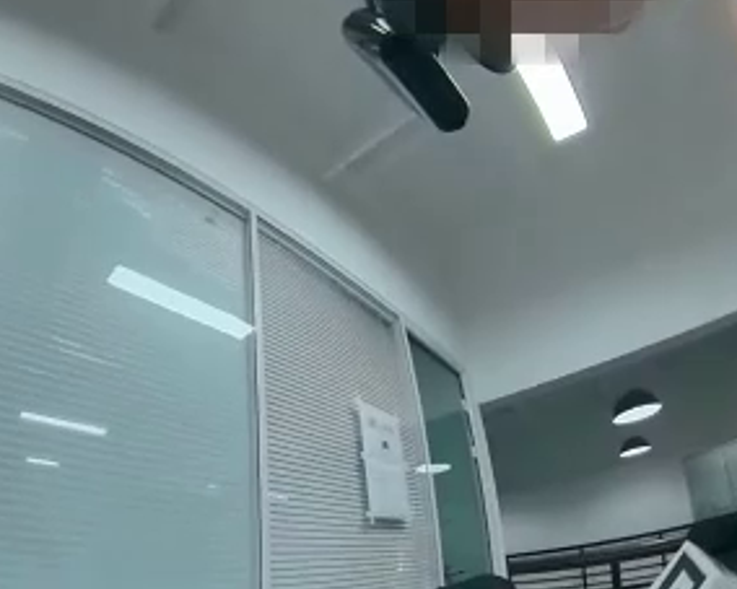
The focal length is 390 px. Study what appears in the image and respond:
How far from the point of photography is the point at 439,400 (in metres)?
2.381

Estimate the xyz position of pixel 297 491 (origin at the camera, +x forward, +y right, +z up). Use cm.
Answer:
(104.3, -18.5, -57.0)

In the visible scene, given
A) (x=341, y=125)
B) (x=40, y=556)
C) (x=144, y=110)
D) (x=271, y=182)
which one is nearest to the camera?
(x=40, y=556)

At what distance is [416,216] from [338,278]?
1.512 meters

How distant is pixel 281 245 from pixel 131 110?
0.776m

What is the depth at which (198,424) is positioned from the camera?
877 millimetres

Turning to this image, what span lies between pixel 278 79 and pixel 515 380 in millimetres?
2434

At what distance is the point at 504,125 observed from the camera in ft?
9.282

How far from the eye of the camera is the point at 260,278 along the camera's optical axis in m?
1.402

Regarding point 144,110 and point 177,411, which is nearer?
point 177,411

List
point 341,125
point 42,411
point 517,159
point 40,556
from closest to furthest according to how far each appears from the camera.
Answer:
1. point 40,556
2. point 42,411
3. point 341,125
4. point 517,159

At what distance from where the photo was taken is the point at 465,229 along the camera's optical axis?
345.7 centimetres

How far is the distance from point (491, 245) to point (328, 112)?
172.8cm

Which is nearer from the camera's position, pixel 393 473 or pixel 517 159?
pixel 393 473

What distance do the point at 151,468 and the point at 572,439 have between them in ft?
12.237

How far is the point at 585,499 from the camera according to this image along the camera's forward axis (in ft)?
10.429

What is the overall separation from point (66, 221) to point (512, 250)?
3.210 meters

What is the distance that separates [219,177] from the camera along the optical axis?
4.992ft

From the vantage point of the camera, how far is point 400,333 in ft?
7.169

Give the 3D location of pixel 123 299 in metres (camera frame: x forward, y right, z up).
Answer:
(0.875, -0.600, 0.020)

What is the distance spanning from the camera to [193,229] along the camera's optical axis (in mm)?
1237

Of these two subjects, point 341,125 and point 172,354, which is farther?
point 341,125

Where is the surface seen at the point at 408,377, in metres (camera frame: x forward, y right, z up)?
(2.034, 0.212, -0.408)
